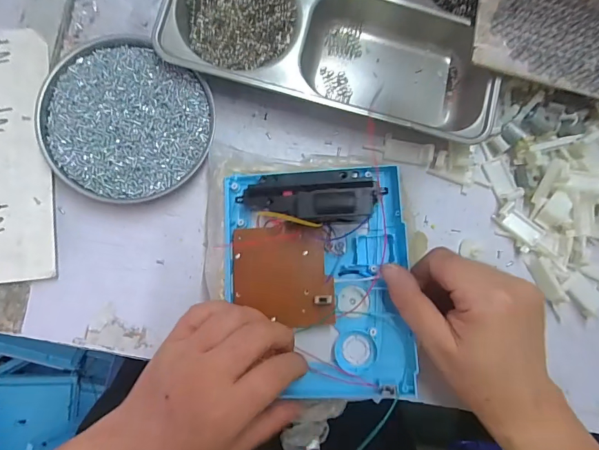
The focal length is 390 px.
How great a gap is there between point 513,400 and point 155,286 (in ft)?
0.87

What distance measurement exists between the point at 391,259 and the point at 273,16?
22.6 centimetres

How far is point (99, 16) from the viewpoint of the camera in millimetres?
340

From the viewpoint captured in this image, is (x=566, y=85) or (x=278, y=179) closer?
(x=278, y=179)

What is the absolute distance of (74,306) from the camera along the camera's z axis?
1.030 ft

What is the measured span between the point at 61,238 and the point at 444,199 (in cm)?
33.3

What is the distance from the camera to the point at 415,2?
34.2 cm

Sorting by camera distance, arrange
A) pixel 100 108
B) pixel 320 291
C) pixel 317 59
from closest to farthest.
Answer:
pixel 320 291, pixel 100 108, pixel 317 59

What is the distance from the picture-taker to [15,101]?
1.048 feet

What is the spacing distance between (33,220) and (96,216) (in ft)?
0.15

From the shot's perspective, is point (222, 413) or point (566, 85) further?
point (566, 85)

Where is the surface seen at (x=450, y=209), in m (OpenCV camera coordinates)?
(0.136, -0.014, 0.357)

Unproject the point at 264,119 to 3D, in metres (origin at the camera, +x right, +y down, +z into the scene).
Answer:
(-0.032, -0.094, 0.348)

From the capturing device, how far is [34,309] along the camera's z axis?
312mm

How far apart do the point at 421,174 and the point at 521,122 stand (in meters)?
0.10

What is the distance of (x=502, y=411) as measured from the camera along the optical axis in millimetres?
237

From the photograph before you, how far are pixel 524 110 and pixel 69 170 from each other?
394 mm

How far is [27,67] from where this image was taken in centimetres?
32.2

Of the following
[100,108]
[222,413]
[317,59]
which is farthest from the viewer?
[317,59]

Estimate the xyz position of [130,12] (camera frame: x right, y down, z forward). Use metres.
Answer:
(-0.146, -0.183, 0.333)

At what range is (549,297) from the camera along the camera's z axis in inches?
13.71

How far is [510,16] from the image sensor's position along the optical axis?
12.84 inches

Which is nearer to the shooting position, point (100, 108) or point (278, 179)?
point (278, 179)
